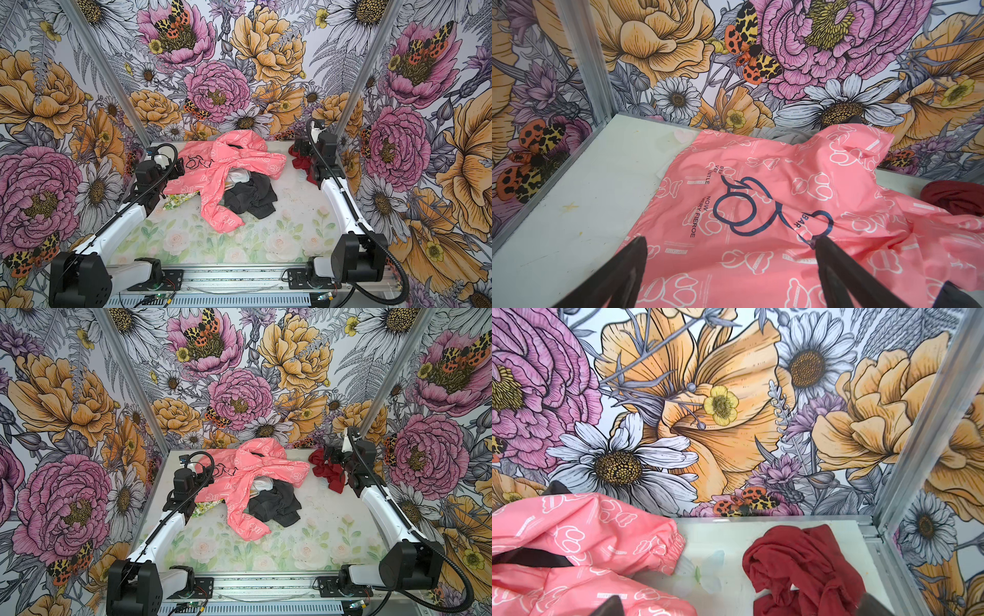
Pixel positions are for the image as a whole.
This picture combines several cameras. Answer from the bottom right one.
Point column 597, row 561 from the pink garment @ column 519, row 600, distance? A rough figure will do. Say it as you would aloud.

ten centimetres

Point column 783, row 344 from the cloth @ column 795, row 570, distance? A rough figure will do. Say it as you would aloud.

thirty centimetres

Point column 589, row 611 from point column 744, row 419, distance? A rough figure will do. Say it as you would aloud.

thirty-four centimetres

Point column 808, row 552 from point column 527, row 517, distance? A rough figure will do. Say it as you would aloud.

forty centimetres

Checking: how far is the pink garment @ column 519, row 600 from my camera right now? A rough figure will do. Say it as you would aloud.

twenty-nine centimetres

how far away is point column 808, row 552 from the camera in this shot
A rough figure will do. Say it as you would aloud.

thirty-four centimetres

I need to know: is the cloth @ column 795, row 570 over 20 centimetres from the camera?

yes

what depth is point column 527, row 517 at
A rough figure will do. Say it as you would aloud.

thirty-three centimetres

